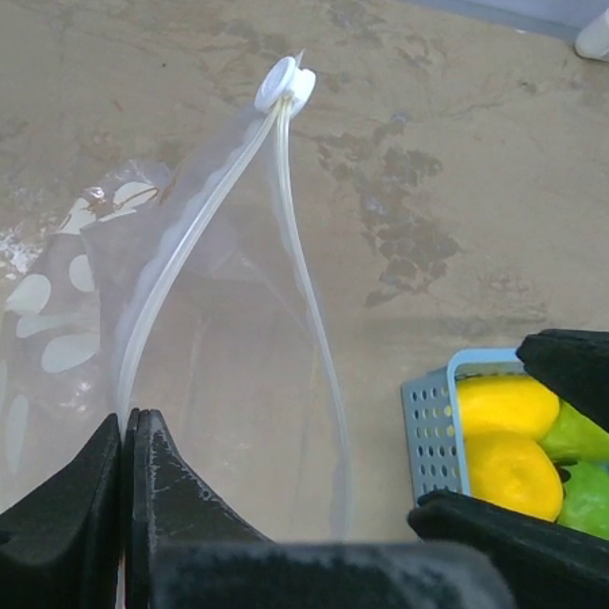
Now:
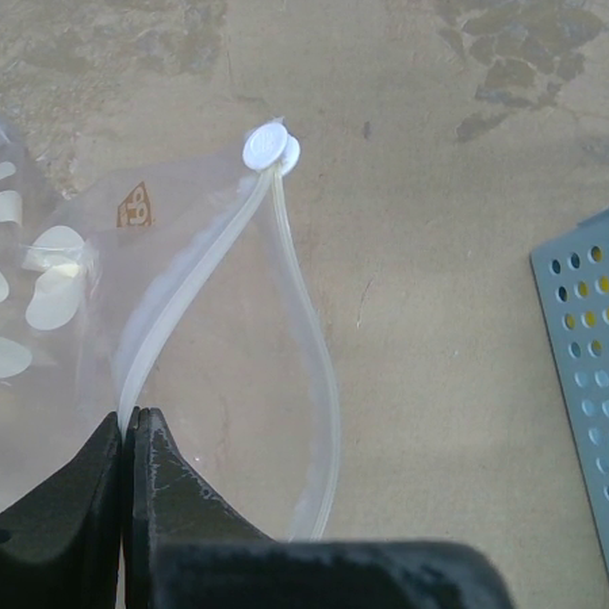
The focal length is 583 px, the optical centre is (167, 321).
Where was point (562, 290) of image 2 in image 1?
[416, 412]
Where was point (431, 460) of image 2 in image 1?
[324, 513]
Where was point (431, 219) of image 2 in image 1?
[343, 353]
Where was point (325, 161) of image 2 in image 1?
[281, 304]
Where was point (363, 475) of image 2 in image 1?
[280, 518]
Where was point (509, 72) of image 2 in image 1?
[401, 267]
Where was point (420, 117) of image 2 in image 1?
[344, 285]
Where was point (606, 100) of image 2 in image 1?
[457, 295]
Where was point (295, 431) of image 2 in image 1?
[239, 481]
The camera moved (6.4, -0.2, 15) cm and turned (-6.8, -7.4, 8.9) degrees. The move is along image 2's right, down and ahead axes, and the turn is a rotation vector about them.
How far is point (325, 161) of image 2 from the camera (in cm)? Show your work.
In image 1: (281, 304)
Lens distortion: small
With the camera's turn undone = (281, 304) rotated by (6.8, 7.4, -8.9) degrees = (354, 208)
Disparity in y = 208 - 161 = 47 px
Pixels from centre = 208 - 321 = -113 px
Depth = (focal length × move down - pixels from centre × move ahead) / disparity = (583 × (-0.2) - (-113) × 15) / 47 = (-116.6 - (-1695)) / 47 = 1578.4 / 47 = 33.6 cm
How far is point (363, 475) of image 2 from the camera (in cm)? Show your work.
In image 1: (280, 518)
Lens distortion: small
With the camera's turn undone = (280, 518) rotated by (6.8, 7.4, -8.9) degrees = (380, 424)
Disparity in y = 424 - 475 = -51 px
Pixels from centre = 424 - 321 = 103 px
Depth = (focal length × move down - pixels from centre × move ahead) / disparity = (583 × (-0.2) - 103 × 15) / (-51) = (-116.6 - 1545) / (-51) = -1661.6 / (-51) = 32.6 cm
